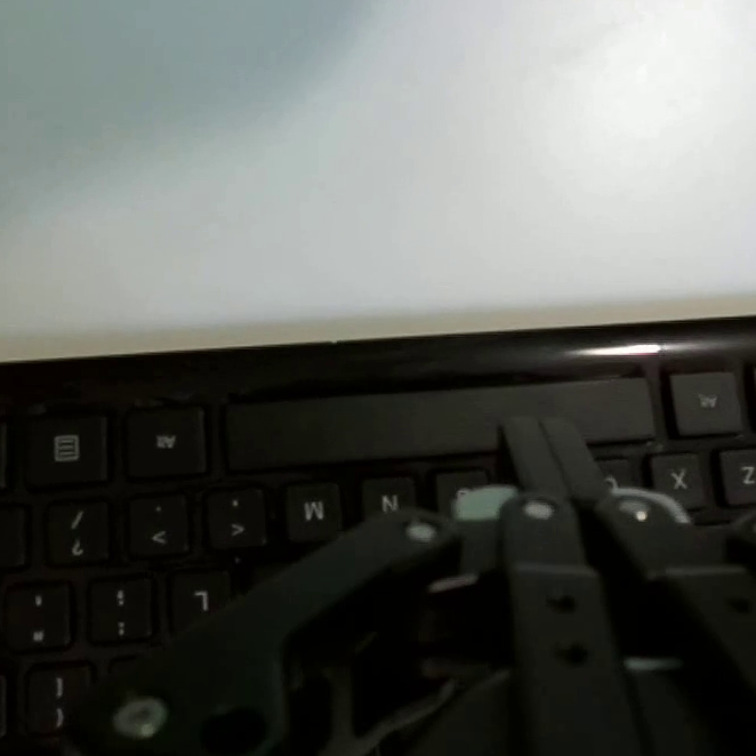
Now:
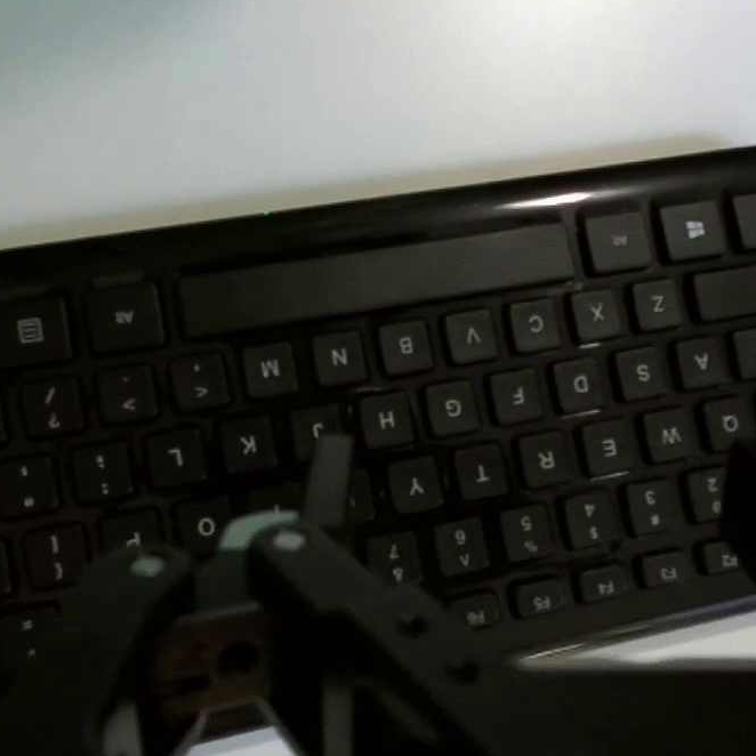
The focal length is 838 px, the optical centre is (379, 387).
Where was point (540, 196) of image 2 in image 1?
[619, 346]
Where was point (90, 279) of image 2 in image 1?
[135, 398]
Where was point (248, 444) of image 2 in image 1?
hidden
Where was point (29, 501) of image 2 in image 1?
[38, 635]
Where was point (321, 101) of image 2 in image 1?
[395, 229]
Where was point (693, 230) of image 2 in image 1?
out of view
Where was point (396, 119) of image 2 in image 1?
[473, 253]
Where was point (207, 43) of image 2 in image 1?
[284, 165]
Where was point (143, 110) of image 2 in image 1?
[211, 226]
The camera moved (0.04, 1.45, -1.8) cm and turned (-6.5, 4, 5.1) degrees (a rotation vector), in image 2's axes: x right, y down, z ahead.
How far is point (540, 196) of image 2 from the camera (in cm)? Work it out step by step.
In image 1: (619, 346)
Lens distortion: small
Without the rotation = (619, 346) rotated by (6.5, -4, -5.1) degrees = (551, 233)
Disparity in y = 233 - 196 = 37 px
Pixels from centre = 233 - 387 = -154 px
Depth = (focal length × move down - pixels from centre × move ahead) / disparity = (838 × 1.45 - (-154) × (-1.8)) / 37 = (1215.1 - 277.2) / 37 = 937.9 / 37 = 25.3 cm
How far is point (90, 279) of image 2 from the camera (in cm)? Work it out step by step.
In image 1: (135, 398)
Lens distortion: small
Without the rotation = (135, 398) rotated by (6.5, -4, -5.1) degrees = (67, 327)
Disparity in y = 327 - 279 = 48 px
Pixels from centre = 327 - 387 = -60 px
Depth = (focal length × move down - pixels from centre × move ahead) / disparity = (838 × 1.45 - (-60) × (-1.8)) / 48 = (1215.1 - 108) / 48 = 1107.1 / 48 = 23.1 cm
